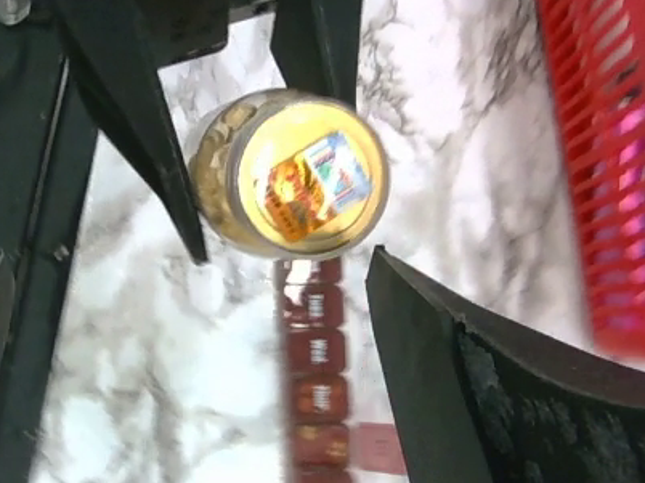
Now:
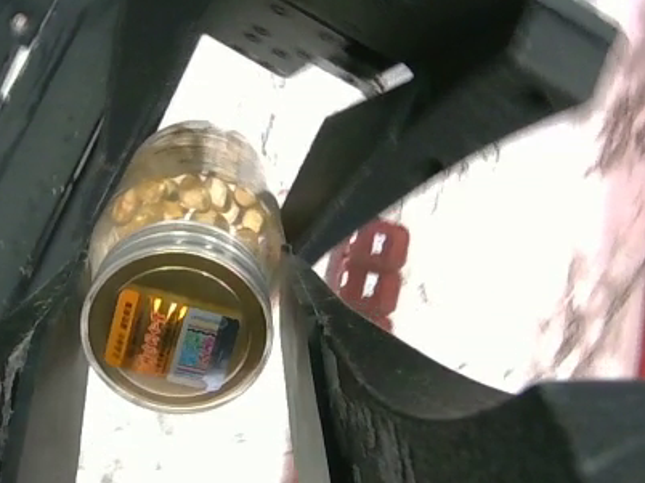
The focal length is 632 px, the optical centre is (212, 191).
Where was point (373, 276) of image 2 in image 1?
hidden
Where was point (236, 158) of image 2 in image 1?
moved
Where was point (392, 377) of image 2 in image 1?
on the gripper
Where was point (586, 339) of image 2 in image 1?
[526, 256]
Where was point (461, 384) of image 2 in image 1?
on the gripper
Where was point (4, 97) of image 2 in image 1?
out of view
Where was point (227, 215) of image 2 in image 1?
moved
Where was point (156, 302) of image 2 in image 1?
moved
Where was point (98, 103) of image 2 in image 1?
[31, 168]
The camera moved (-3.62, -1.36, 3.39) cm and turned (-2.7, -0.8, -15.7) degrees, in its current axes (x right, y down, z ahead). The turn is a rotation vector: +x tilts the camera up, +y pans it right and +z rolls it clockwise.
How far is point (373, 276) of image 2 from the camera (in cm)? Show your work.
Same point in image 1: hidden, so can't triangulate
Depth ≈ 38.6 cm
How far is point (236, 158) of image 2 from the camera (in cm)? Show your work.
Same point in image 1: it moved, so can't triangulate
Depth ≈ 17.2 cm
